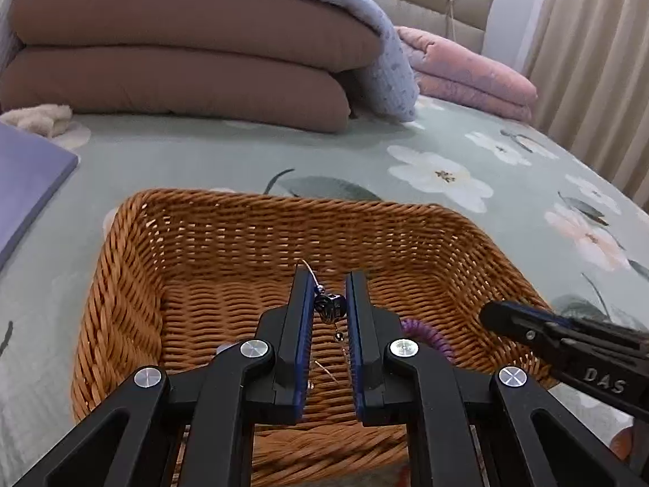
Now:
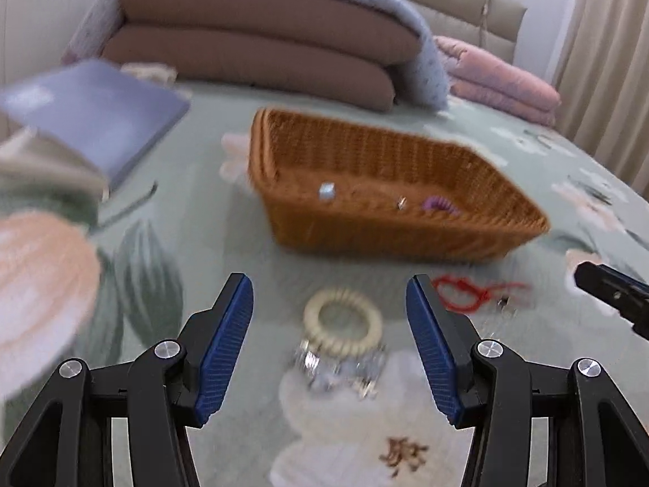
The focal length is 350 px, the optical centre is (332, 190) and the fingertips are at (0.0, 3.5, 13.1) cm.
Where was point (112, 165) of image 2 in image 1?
out of view
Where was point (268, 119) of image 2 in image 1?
[134, 221]
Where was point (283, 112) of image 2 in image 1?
[169, 196]
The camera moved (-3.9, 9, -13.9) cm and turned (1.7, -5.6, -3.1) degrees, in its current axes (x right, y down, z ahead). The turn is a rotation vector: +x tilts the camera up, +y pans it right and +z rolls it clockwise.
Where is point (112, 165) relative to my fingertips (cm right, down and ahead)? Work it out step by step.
Same point in image 1: out of view, so can't triangulate
Depth by eye ≈ 27.7 cm
Right of the camera ≈ -20.4 cm
Down from the camera ≈ -2.3 cm
Offset = (right, down, depth) - fingertips = (-20.4, -2.3, 27.7) - (0.0, 3.5, 13.1) = (-20.4, -5.8, 14.6) cm
Between the fingers? no
